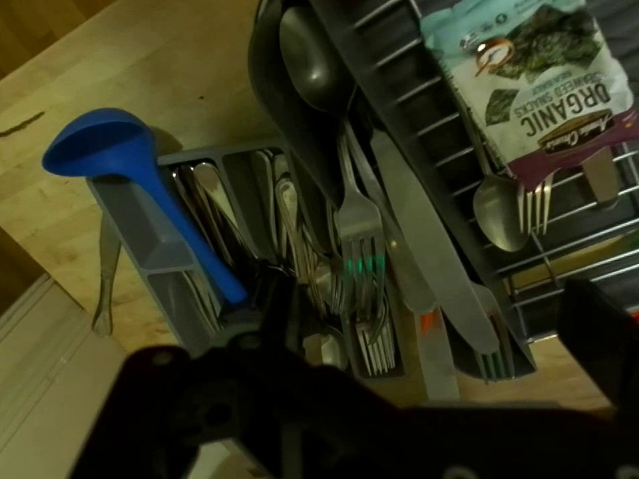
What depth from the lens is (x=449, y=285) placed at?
9.95 inches

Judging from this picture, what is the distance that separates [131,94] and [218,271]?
0.180 metres

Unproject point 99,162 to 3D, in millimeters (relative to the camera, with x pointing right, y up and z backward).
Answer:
(-183, 64, -413)

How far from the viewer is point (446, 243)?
25.6cm

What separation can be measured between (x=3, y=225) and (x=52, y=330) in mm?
1517

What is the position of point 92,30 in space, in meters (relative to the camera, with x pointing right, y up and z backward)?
(-0.191, 0.177, -0.419)

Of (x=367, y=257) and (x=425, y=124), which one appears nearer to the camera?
(x=367, y=257)

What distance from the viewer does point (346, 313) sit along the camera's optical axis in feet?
1.698

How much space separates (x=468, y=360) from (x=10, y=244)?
6.680 ft

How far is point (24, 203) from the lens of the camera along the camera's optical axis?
0.542 metres

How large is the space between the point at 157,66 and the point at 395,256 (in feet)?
0.928

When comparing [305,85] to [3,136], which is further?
[3,136]

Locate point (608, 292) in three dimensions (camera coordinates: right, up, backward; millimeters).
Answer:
(228, -42, -378)

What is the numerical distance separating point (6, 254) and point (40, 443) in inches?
28.86

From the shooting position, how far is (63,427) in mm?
1784

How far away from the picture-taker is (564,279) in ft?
1.338

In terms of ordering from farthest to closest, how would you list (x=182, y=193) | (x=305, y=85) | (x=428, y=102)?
(x=182, y=193) > (x=428, y=102) > (x=305, y=85)

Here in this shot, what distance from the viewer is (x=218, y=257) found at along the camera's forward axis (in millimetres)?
511

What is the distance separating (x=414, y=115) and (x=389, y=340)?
26.4 cm

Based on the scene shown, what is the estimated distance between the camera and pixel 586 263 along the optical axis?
1.349ft

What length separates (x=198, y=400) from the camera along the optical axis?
0.110 meters

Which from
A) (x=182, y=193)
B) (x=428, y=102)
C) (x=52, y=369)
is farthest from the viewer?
(x=52, y=369)

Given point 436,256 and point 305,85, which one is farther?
point 305,85
